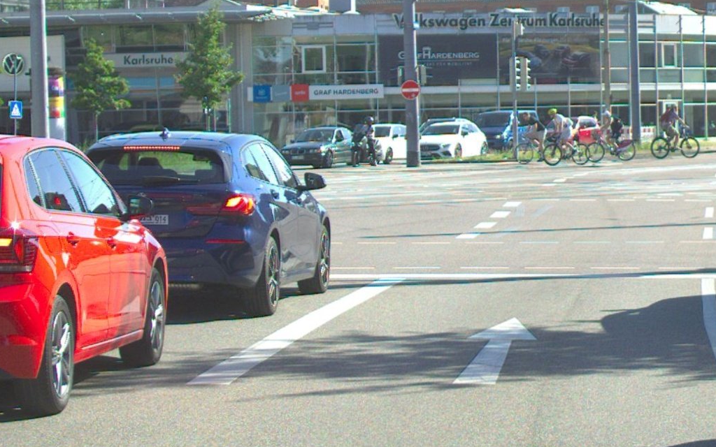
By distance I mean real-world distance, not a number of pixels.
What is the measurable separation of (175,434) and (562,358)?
14.4 feet

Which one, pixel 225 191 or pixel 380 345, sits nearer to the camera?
pixel 380 345

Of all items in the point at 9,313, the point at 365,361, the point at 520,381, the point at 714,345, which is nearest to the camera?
the point at 9,313

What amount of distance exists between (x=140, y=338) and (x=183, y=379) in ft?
1.73

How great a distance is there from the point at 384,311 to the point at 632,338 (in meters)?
2.93

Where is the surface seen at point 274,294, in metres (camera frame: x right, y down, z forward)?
(-0.65, 0.55, 18.72)

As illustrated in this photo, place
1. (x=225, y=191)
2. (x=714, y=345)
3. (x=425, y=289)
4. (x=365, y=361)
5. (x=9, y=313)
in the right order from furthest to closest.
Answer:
(x=425, y=289), (x=225, y=191), (x=714, y=345), (x=365, y=361), (x=9, y=313)

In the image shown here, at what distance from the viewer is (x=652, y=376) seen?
14479 mm

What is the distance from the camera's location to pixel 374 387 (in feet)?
45.1

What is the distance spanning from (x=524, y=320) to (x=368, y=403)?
554 cm

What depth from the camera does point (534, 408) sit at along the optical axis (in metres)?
12.7

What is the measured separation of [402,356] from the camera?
1557cm

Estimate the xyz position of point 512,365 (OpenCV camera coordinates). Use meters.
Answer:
(0.97, 0.89, 15.02)

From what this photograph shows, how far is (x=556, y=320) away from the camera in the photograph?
18546 mm

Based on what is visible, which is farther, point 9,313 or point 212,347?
point 212,347

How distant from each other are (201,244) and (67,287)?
6.14m

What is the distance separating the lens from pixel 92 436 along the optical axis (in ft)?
38.1

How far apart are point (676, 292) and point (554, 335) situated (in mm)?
4796

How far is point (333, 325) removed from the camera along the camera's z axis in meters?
17.9

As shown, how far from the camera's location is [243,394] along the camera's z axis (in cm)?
1337

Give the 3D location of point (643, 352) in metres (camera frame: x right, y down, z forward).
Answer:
(1.91, 0.85, 15.97)

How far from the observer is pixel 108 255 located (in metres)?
12.8

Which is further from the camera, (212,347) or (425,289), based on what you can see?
(425,289)
